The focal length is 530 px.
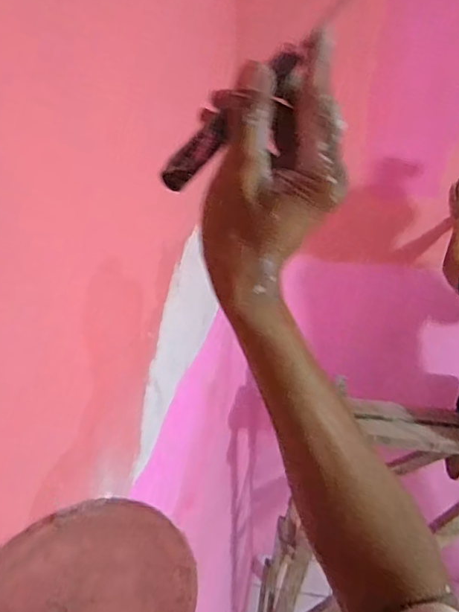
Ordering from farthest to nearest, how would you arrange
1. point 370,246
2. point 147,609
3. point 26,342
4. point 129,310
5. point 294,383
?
point 370,246 > point 129,310 > point 26,342 > point 147,609 > point 294,383

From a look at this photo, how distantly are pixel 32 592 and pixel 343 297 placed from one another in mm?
2119

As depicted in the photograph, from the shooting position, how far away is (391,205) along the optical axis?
2.066 m

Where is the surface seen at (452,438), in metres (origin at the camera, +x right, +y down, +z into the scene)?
(0.779, 0.447, 1.875)

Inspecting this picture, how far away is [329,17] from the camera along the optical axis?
69.98 inches

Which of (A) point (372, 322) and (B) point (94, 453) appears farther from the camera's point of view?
(A) point (372, 322)

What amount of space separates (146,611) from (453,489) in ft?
7.789

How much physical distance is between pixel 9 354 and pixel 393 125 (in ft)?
5.481

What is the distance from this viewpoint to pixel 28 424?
81.4cm

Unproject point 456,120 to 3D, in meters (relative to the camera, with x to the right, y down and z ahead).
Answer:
(0.811, -0.661, 1.767)

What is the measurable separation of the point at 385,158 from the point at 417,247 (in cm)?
37.8

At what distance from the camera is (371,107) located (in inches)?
75.80

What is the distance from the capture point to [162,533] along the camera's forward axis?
1.529 feet

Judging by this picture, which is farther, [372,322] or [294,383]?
[372,322]

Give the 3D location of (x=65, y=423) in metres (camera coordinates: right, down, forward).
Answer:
(-0.266, 0.184, 0.921)

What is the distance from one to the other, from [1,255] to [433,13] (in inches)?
65.71

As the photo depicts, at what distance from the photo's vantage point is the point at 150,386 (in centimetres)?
126.9

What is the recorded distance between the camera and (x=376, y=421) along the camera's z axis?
2024mm

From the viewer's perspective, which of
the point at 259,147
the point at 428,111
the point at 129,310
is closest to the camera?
the point at 259,147

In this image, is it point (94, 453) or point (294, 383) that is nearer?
point (294, 383)

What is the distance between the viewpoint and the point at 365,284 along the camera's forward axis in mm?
2334

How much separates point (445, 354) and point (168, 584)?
78.46 inches

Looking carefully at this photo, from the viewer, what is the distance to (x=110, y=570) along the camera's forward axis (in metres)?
0.451
